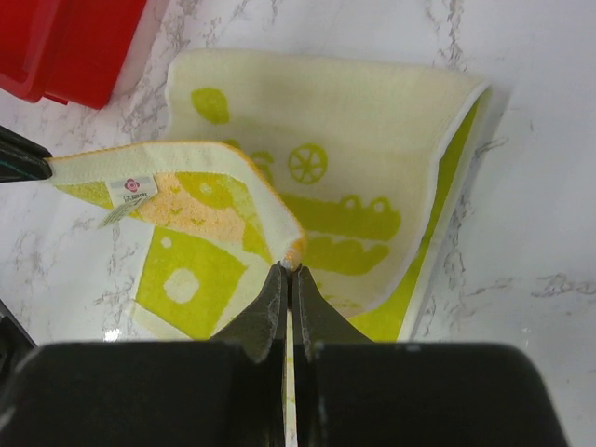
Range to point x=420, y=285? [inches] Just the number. 9
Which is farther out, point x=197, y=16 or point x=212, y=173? point x=197, y=16
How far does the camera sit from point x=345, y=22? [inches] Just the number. 10
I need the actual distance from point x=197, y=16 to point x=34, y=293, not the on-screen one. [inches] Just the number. 14
